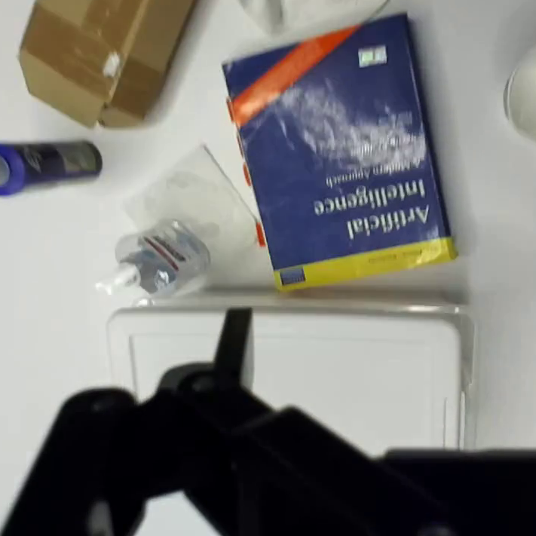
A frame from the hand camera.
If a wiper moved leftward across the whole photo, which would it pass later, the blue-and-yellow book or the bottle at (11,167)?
the bottle
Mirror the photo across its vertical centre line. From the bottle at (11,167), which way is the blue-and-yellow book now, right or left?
left
